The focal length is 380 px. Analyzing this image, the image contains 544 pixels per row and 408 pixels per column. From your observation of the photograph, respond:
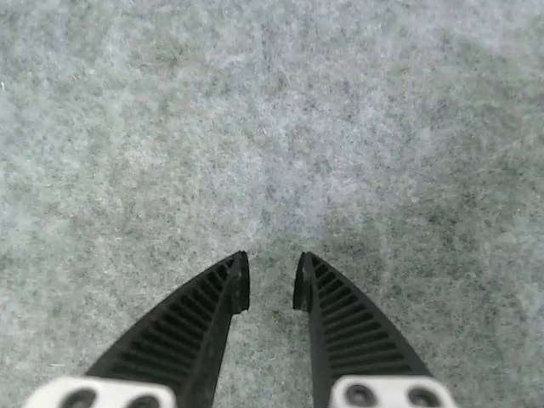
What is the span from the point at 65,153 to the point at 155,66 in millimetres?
46

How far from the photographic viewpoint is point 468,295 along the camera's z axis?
13.4cm

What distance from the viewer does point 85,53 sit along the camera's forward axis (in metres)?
0.15

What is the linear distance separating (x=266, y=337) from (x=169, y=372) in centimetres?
6.3

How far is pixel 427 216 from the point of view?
0.14 metres

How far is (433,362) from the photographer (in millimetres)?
133

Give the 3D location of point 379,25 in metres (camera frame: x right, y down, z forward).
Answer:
(0.042, -0.065, 0.144)

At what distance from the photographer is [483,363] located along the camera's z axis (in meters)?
0.13

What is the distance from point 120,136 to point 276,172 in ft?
0.20

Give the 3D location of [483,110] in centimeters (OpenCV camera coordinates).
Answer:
(7.8, -3.2, 14.0)

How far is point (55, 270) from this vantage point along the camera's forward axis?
5.50 inches

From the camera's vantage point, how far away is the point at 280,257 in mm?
138

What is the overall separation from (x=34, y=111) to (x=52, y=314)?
75mm

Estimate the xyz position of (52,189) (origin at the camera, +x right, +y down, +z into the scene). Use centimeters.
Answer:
(-7.9, -0.4, 14.3)

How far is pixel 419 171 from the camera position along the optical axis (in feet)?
0.46

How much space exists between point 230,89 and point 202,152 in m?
0.03

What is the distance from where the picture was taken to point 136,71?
14.7 cm

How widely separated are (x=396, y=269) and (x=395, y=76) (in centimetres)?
7.0
